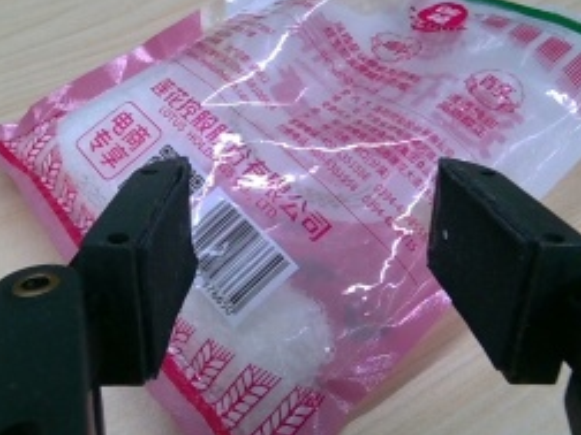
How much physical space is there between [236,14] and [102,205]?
4.05 inches

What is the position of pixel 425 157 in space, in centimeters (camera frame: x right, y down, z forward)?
(4.2, -1.9, 15.6)

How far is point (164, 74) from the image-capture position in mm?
178

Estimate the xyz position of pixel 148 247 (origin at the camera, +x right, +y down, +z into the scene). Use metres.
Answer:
(-0.022, 0.005, 0.077)

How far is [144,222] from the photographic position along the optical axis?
81 mm

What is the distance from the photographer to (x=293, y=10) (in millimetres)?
197

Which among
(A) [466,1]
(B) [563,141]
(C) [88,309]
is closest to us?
(C) [88,309]

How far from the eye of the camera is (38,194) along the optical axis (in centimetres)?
16.5

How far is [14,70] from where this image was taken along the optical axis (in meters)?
0.218

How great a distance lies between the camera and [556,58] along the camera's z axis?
18.5 cm

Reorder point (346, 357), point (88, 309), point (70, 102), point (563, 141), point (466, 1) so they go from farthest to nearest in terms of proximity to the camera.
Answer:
1. point (466, 1)
2. point (70, 102)
3. point (563, 141)
4. point (346, 357)
5. point (88, 309)

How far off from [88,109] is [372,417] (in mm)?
138

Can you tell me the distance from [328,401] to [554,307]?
7.3 centimetres

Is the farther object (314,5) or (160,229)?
(314,5)

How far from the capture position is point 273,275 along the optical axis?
5.54 inches

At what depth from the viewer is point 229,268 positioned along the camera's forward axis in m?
0.141

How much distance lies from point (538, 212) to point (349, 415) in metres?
0.083

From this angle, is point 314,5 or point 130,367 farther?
point 314,5

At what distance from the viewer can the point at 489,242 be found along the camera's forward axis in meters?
0.085

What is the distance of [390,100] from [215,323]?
0.312 feet

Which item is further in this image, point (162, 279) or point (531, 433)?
point (531, 433)

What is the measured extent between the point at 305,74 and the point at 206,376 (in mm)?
106

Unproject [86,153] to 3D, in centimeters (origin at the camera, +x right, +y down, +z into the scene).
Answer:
(-6.8, -2.2, 16.5)
